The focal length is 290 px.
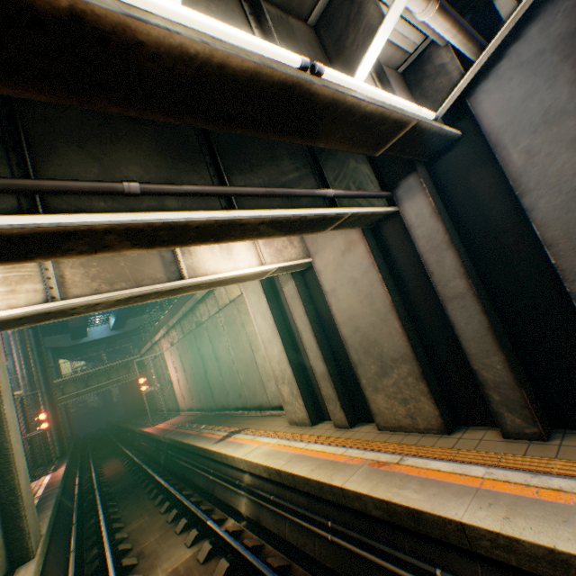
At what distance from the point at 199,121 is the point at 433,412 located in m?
5.86

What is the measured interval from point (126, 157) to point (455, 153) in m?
4.72

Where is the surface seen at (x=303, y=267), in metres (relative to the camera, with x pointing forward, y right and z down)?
(7.47, 0.41, -0.53)

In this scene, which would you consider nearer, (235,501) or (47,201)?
(47,201)

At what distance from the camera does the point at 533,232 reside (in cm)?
407

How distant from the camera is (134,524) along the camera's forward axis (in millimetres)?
9250

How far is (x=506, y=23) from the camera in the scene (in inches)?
128

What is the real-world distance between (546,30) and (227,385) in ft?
49.1

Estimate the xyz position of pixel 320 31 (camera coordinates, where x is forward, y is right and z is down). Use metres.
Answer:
(3.10, 0.35, -2.76)

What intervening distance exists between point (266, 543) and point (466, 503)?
15.0 ft

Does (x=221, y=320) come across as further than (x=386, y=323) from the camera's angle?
Yes

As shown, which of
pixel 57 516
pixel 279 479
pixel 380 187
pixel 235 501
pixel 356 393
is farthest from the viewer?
pixel 57 516

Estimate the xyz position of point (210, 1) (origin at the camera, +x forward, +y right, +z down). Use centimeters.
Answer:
(229, -62, -227)

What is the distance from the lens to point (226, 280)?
18.9ft

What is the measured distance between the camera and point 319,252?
22.3 ft

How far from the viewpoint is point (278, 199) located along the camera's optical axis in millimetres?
4008

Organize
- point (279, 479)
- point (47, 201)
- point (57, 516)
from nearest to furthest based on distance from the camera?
1. point (47, 201)
2. point (279, 479)
3. point (57, 516)

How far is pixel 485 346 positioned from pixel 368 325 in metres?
2.14

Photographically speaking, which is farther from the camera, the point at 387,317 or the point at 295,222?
the point at 387,317

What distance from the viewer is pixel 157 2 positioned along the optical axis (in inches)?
62.3

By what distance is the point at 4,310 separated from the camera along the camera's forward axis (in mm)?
3768

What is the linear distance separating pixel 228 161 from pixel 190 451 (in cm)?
1250

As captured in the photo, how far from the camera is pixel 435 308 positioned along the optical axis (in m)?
5.32
